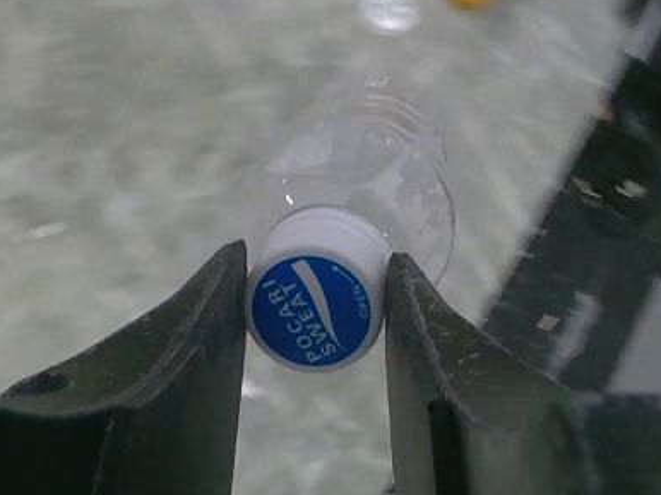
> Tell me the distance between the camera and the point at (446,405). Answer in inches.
2.8
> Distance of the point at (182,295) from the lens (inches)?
4.5
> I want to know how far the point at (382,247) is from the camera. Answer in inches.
5.9
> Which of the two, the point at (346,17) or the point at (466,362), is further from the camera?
point at (346,17)
